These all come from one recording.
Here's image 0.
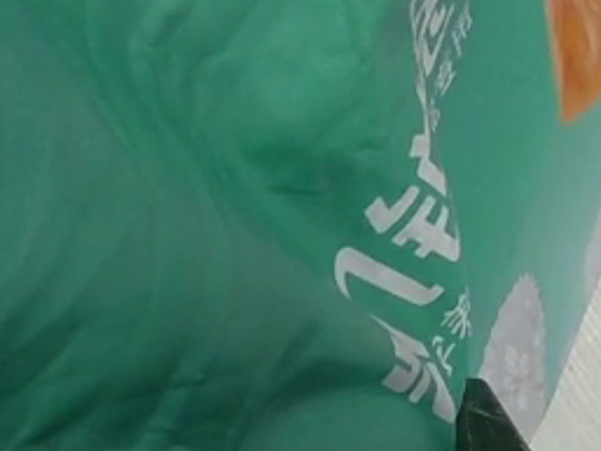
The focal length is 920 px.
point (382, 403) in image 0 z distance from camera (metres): 0.116
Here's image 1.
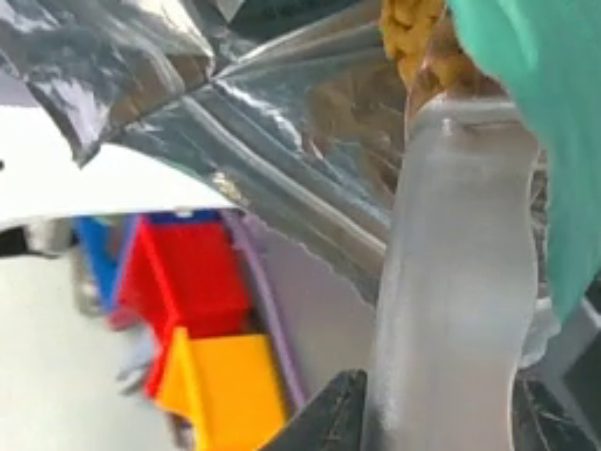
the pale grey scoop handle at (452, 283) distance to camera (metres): 0.130
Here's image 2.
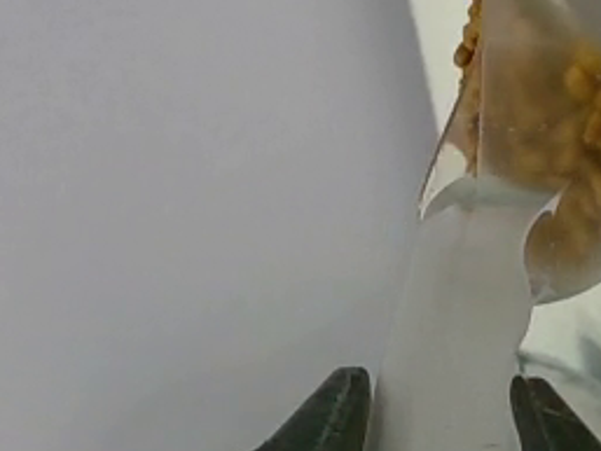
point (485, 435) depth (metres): 0.123
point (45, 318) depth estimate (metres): 0.748
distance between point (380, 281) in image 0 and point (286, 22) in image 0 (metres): 0.036
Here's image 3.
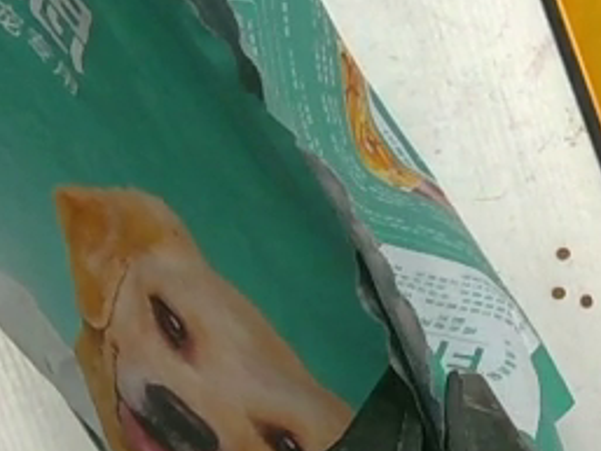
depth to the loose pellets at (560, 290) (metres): 0.488
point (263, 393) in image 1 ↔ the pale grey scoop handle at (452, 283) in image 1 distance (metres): 0.714
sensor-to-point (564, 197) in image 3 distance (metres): 0.495
